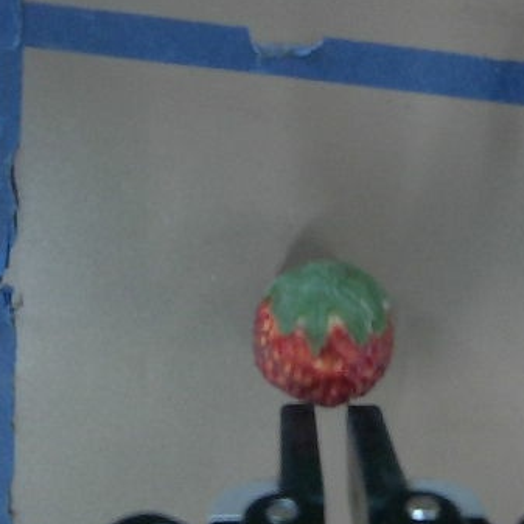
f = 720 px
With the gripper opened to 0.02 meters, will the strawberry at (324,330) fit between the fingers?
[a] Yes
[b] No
[b] No
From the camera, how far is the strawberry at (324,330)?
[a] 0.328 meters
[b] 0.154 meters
[b] 0.154 meters
